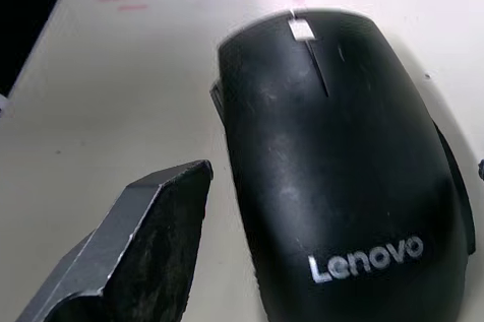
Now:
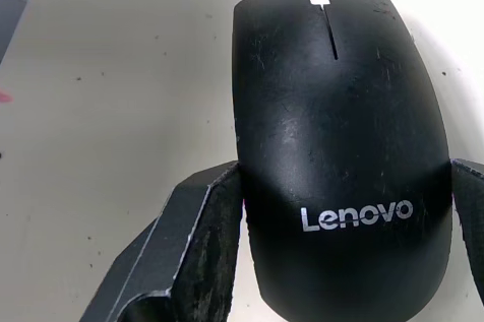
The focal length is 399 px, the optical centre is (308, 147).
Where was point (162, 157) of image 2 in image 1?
hidden
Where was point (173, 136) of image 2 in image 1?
hidden
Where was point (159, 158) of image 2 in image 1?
hidden
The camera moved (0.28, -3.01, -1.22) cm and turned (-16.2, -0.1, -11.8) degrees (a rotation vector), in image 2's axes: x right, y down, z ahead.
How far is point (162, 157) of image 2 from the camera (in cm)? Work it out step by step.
In image 1: hidden, so can't triangulate
Estimated depth ≈ 13.3 cm
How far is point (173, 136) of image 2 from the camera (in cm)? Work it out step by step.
In image 1: hidden, so can't triangulate
Estimated depth ≈ 13.7 cm
